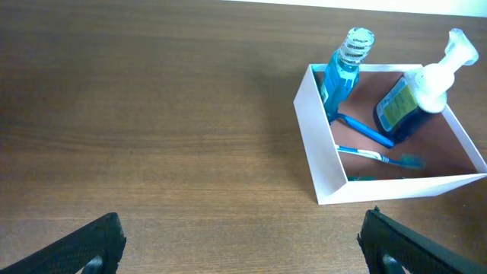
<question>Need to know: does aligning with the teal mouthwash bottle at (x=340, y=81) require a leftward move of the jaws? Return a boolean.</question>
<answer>false</answer>
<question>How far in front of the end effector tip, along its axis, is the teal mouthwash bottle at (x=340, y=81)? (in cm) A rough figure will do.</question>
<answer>24</answer>
